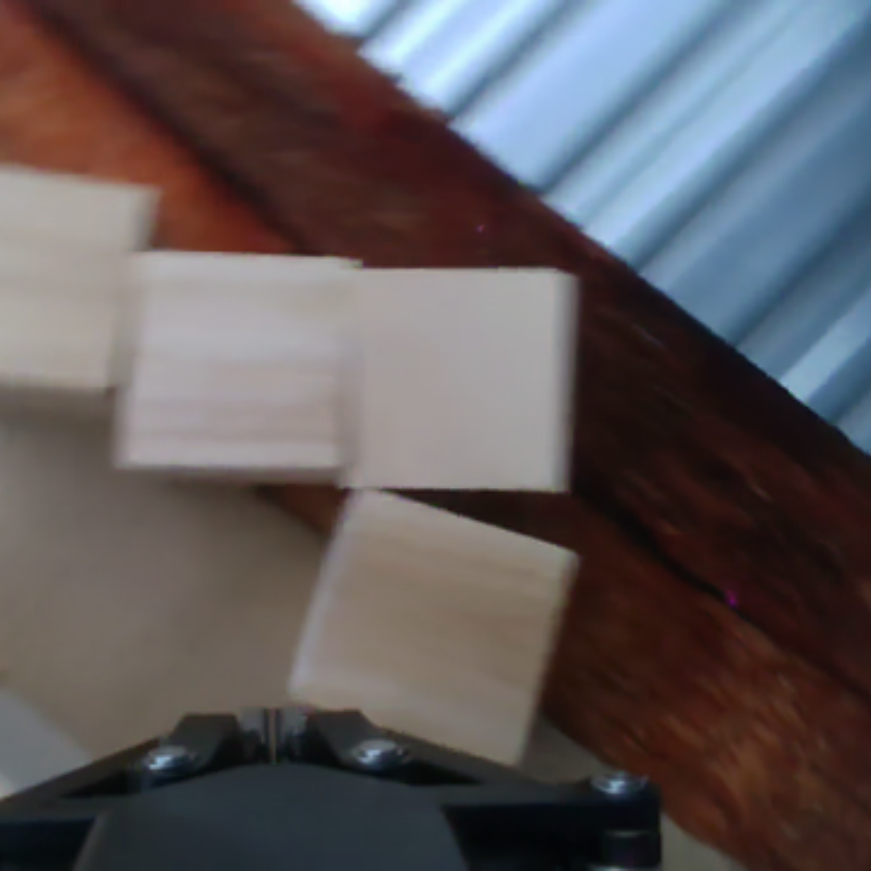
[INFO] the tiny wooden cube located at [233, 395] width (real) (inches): 2
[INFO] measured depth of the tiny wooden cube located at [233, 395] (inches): 12
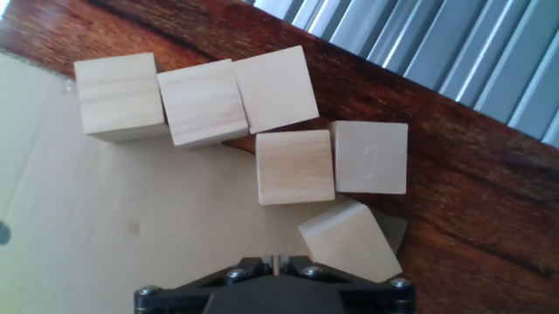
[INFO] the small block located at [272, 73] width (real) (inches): 2
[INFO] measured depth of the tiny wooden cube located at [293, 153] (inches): 13
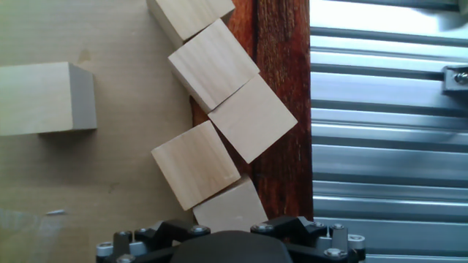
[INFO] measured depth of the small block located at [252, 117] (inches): 12
